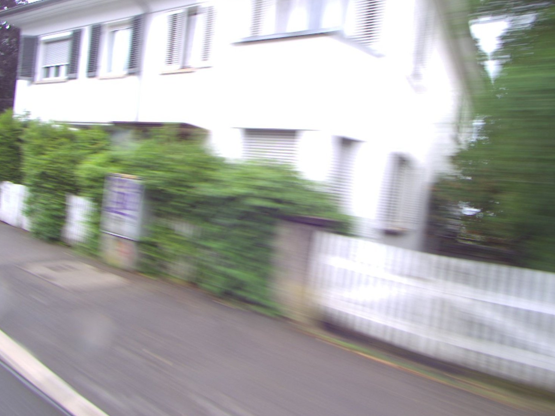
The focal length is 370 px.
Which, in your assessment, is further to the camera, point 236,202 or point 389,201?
point 389,201

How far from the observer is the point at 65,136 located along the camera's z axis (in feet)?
28.9

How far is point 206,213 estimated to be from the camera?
5246mm

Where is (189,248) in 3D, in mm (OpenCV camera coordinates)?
(-1283, 576, 5548)

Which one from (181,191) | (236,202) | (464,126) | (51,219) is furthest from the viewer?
(51,219)

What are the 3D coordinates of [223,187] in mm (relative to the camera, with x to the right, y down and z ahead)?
(-741, -275, 5201)

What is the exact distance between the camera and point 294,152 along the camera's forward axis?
6.64 m

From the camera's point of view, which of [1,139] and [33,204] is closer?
[33,204]

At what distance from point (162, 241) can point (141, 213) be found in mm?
585

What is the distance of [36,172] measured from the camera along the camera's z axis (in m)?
7.95

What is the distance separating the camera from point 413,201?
27.7 feet

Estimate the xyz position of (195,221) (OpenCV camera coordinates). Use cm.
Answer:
(-120, 19, 554)

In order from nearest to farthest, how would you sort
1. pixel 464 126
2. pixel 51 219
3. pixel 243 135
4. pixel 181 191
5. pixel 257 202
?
pixel 464 126, pixel 257 202, pixel 181 191, pixel 243 135, pixel 51 219

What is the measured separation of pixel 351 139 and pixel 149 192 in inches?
140

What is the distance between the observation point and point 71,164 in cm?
805

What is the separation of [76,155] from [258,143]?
4.14 meters

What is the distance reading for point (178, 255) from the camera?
5.70 metres

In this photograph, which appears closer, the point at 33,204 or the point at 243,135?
the point at 243,135

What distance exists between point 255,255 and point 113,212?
2.76 metres

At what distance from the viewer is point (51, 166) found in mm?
7833

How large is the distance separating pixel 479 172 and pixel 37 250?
735 cm

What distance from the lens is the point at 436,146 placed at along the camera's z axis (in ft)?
32.9

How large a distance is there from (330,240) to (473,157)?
1.75 metres
